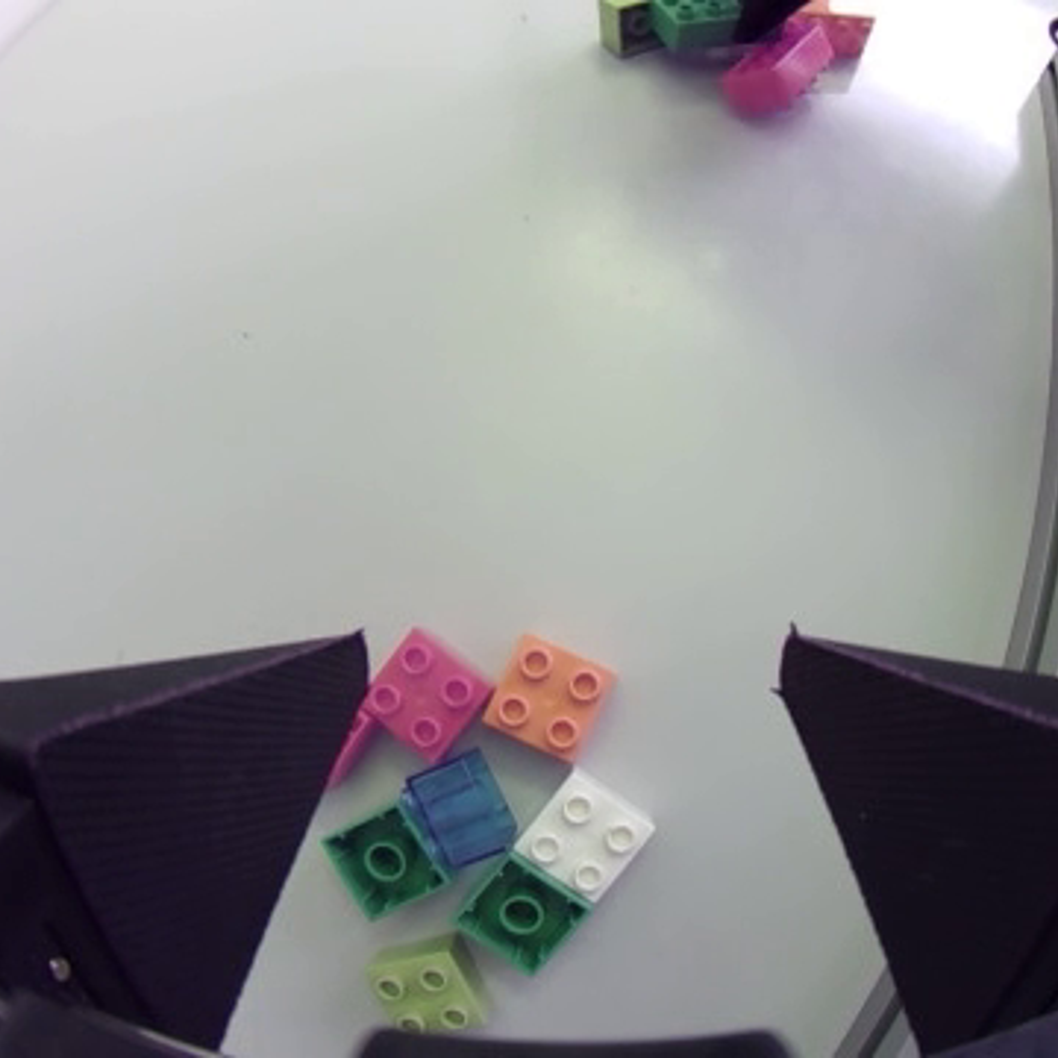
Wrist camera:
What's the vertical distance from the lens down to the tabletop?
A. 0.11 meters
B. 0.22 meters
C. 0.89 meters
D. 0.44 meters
B. 0.22 meters
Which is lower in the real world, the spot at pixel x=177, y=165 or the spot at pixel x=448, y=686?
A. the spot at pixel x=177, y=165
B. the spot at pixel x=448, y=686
A. the spot at pixel x=177, y=165
